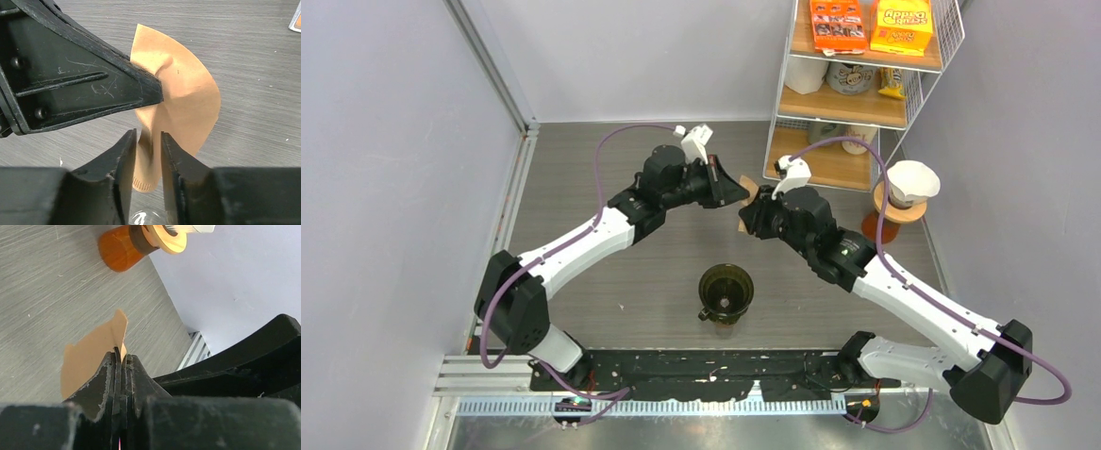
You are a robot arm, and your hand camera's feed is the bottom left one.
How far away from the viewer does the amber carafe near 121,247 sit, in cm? Estimated at 49.2 centimetres.
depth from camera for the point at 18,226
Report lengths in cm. I'd say 37.9 centimetres.
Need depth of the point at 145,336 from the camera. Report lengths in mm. It's about 579 millimetres away.
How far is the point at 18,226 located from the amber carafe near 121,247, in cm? I get 18.6 centimetres.
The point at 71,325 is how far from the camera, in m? 0.428 metres.
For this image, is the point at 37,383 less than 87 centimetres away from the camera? Yes.
